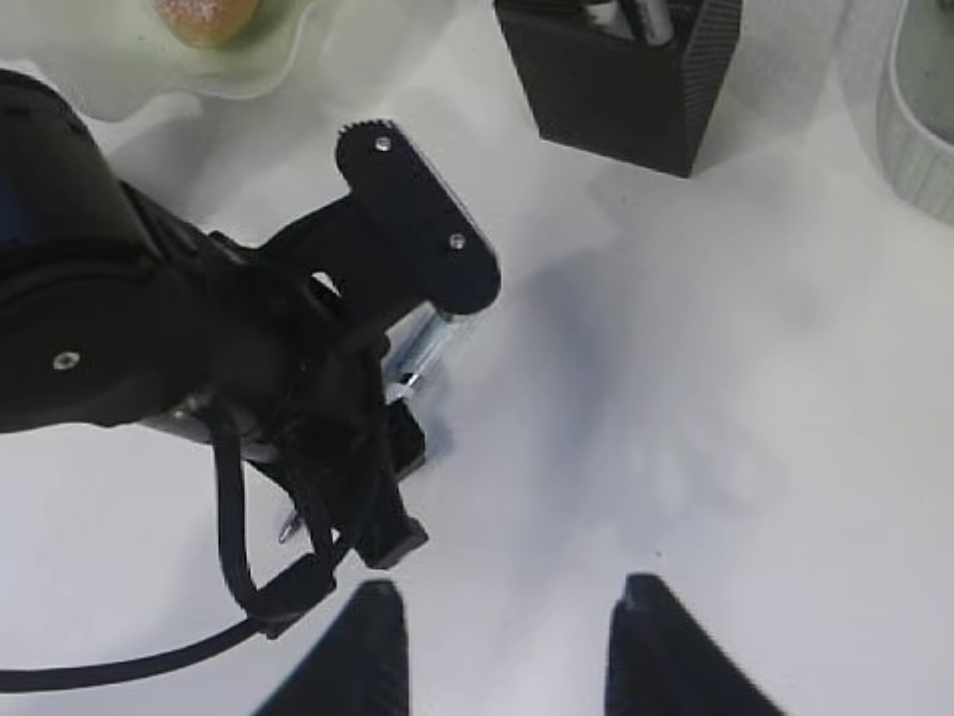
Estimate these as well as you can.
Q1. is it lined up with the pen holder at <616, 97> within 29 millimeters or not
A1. No

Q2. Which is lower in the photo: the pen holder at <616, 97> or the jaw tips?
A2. The jaw tips

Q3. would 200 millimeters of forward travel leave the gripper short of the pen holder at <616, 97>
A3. Yes

